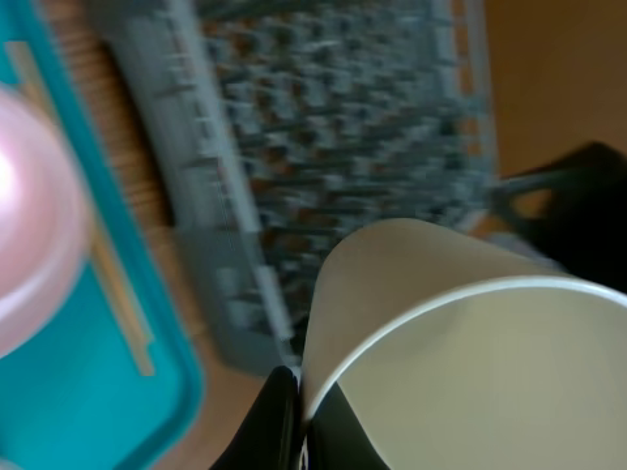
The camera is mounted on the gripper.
**Question:** Does the point at (527, 407) or the point at (593, 114) sit farther from the camera?
(A) the point at (593, 114)
(B) the point at (527, 407)
**Answer:** A

**Question:** Does the point at (184, 218) or the point at (524, 135) sit farther from the camera?
(A) the point at (184, 218)
(B) the point at (524, 135)
**Answer:** B

**Question:** depth of the point at (111, 287)
(A) 327 mm
(B) 156 mm
**Answer:** A

**Question:** Give an estimate of the distance between the point at (111, 287) and the point at (122, 139).
(A) 118 mm
(B) 57 mm
(C) 242 mm
(D) 28 mm
**Answer:** A

**Question:** Distance of the point at (122, 139) from the lens?
(A) 331 mm
(B) 531 mm
**Answer:** A

**Question:** Using depth, how far is the point at (524, 135) from the point at (184, 218)?
(A) 717 mm
(B) 1509 mm
**Answer:** A

**Question:** Tell me the distance between the camera and the point at (118, 219).
(A) 322 mm
(B) 175 mm
**Answer:** A

**Question:** Could you work out the distance between the point at (118, 219) and the point at (593, 114)?
(A) 781 mm
(B) 332 mm
(C) 1198 mm
(D) 509 mm
**Answer:** A

